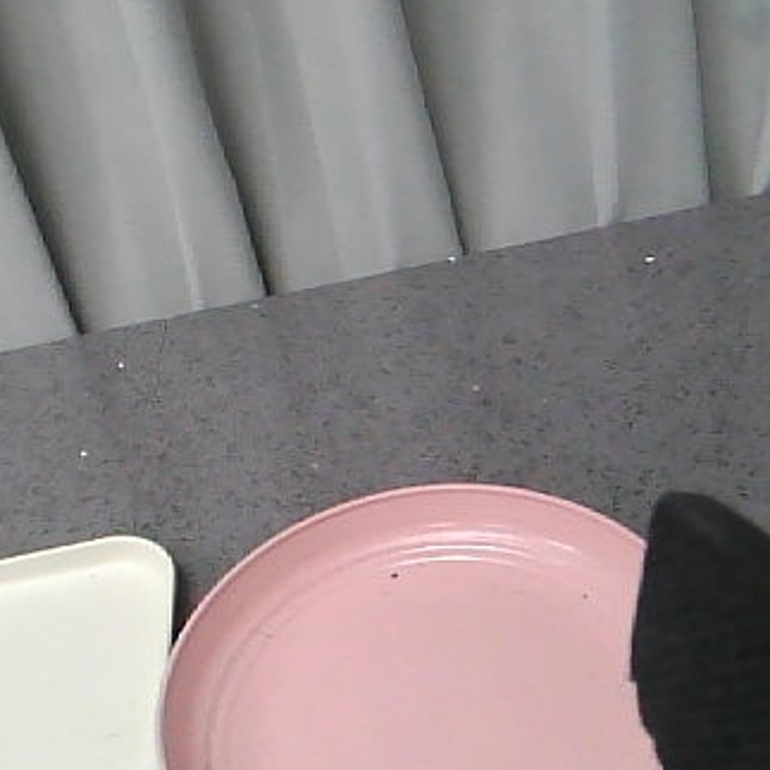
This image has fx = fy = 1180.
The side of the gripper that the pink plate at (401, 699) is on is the right.
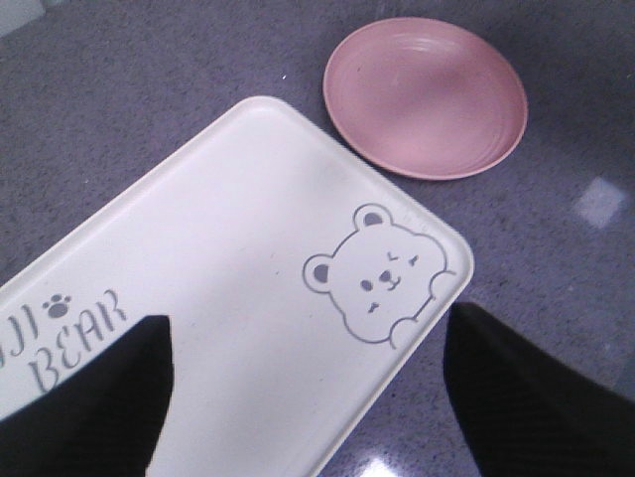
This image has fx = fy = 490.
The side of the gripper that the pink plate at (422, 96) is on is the right.
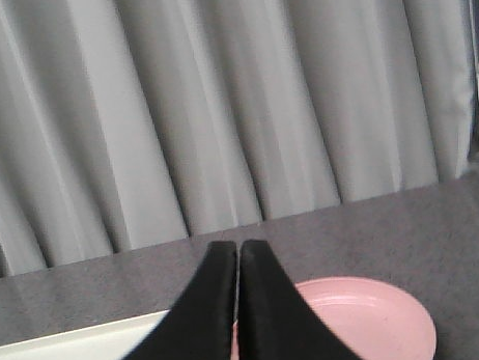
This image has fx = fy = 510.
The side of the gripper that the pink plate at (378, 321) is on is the right.
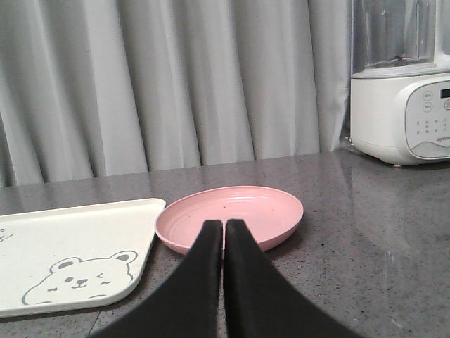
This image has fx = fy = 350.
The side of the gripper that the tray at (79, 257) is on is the left.
